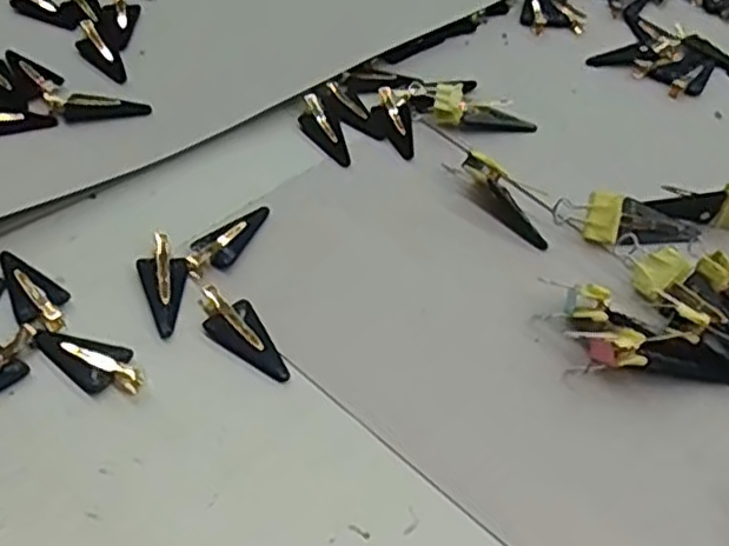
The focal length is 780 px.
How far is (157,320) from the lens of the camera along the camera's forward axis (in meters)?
0.374

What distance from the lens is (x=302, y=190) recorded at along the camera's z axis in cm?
45.5

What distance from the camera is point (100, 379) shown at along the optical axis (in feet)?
1.147

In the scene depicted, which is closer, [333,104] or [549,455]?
[549,455]

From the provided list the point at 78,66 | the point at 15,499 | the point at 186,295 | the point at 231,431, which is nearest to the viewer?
the point at 15,499

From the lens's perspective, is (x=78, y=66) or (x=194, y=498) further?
(x=78, y=66)

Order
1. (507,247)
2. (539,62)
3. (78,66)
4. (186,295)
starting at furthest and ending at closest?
(539,62)
(78,66)
(507,247)
(186,295)

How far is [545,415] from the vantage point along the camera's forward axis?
36.0 cm

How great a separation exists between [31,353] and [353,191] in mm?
200

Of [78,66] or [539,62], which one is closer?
[78,66]

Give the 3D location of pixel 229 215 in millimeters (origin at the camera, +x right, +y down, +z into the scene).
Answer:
(-75, -32, 430)

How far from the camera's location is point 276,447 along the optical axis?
338 mm

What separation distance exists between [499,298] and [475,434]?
0.273ft

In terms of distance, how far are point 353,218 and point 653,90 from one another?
25.5cm

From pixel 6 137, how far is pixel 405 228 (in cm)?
24.0

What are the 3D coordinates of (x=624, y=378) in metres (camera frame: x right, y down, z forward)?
(0.123, 0.050, 0.373)

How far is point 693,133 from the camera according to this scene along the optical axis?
0.522 m

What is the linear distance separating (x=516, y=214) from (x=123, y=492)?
0.841ft

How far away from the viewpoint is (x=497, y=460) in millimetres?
347

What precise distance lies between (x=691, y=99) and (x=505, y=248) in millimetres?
214

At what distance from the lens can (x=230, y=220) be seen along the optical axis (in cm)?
42.9

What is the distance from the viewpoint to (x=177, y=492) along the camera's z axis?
317mm

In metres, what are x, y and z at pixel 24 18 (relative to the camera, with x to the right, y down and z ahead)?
(-0.239, -0.179, 0.540)
